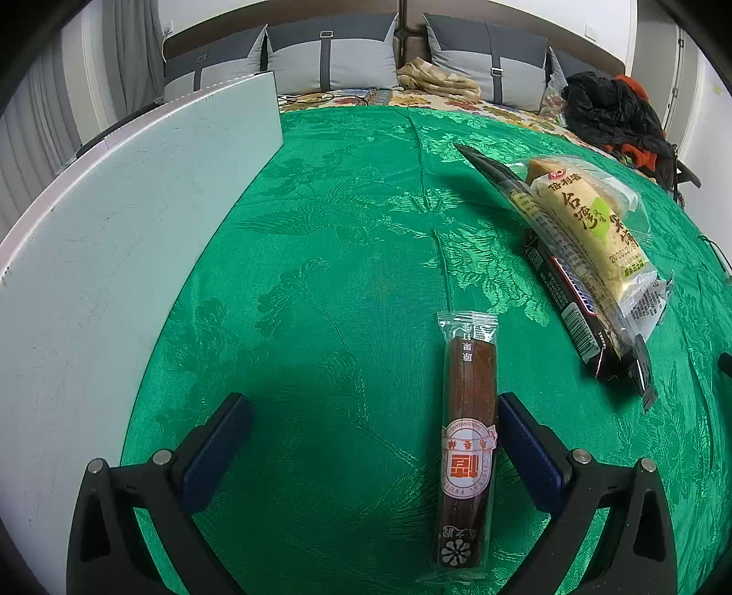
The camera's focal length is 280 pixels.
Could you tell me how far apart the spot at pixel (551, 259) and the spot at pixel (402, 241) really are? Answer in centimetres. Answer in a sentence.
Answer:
The Euclidean distance from the spot at pixel (551, 259) to the spot at pixel (402, 241) measures 9.4 cm.
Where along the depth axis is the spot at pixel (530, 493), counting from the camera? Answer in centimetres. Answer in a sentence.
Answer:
In camera coordinates, the spot at pixel (530, 493) has a depth of 6.7 cm.
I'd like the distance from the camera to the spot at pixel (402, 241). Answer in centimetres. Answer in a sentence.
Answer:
Looking through the camera, the spot at pixel (402, 241) is about 17.1 cm away.
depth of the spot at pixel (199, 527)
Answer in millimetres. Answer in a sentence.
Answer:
The camera sees the spot at pixel (199, 527) at a depth of 76 mm.
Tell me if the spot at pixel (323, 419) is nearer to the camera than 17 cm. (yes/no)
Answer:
Yes.
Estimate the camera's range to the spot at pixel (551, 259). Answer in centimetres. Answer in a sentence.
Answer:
Measured from the camera, the spot at pixel (551, 259) is 14.1 cm away.
